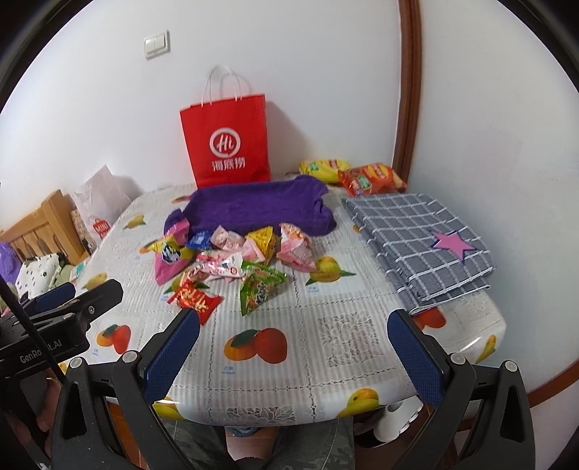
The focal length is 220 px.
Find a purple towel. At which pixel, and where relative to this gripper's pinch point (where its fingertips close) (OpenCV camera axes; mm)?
[261, 208], offset (-82, -130, 412)

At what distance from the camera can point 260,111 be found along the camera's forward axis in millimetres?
496

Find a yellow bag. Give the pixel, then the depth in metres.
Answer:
[324, 169], 0.643 metres

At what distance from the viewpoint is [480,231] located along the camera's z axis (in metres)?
0.41

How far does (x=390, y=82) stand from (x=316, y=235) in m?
0.61

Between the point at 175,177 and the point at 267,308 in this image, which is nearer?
the point at 267,308

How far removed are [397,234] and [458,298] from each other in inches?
6.85

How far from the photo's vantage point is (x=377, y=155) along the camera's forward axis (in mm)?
737

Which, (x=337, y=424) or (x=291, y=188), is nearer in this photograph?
(x=337, y=424)

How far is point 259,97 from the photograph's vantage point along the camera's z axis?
1.550 feet

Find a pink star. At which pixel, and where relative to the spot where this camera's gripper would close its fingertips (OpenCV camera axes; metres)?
[455, 244], offset (0.330, -0.039, 0.240)

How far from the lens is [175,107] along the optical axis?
0.53 meters

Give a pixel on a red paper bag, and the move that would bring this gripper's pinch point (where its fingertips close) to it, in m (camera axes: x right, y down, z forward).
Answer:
[226, 143], offset (-0.184, -0.316, 0.410)

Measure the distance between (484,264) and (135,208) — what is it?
3.161 ft

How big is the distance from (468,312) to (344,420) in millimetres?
282

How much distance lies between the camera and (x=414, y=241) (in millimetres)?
385

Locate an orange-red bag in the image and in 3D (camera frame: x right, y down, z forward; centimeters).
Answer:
(371, 178), at (21.8, -19.1, 57.9)

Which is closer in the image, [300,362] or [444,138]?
[300,362]

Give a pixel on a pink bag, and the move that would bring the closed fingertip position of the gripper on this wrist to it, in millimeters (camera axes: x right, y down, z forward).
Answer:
(168, 262), offset (-229, -7, 230)

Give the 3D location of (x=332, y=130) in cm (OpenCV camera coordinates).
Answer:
(12.9, -38.7, 66.2)

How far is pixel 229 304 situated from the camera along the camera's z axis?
32.1cm

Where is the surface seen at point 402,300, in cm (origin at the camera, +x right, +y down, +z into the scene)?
(17.0, 8.6, 31.4)

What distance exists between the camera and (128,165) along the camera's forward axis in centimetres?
61.8
